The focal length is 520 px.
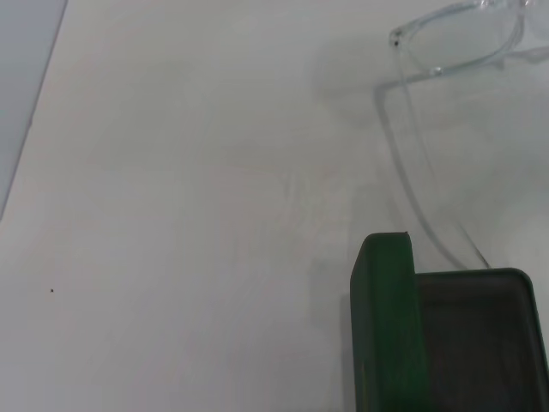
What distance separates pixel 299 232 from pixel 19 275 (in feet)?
0.714

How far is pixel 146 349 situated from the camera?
331mm

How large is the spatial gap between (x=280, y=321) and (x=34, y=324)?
0.184 metres

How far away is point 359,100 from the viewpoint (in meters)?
0.326

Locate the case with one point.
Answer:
(446, 344)

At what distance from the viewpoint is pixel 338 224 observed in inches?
12.08

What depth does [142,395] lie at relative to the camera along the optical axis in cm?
32.3

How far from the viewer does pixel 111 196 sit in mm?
378

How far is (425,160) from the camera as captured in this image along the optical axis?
299mm

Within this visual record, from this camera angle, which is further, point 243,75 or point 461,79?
point 243,75

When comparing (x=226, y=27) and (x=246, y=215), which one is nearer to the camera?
(x=246, y=215)

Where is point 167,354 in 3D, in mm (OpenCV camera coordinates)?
(-62, 90, 324)

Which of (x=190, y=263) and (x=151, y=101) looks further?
(x=151, y=101)

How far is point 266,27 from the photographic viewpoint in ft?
1.213

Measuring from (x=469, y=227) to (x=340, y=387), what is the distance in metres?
0.109

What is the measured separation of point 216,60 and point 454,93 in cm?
16.7

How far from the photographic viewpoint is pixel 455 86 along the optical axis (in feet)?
1.000

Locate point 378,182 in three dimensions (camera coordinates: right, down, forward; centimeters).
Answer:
(6.4, -1.5, 30.5)
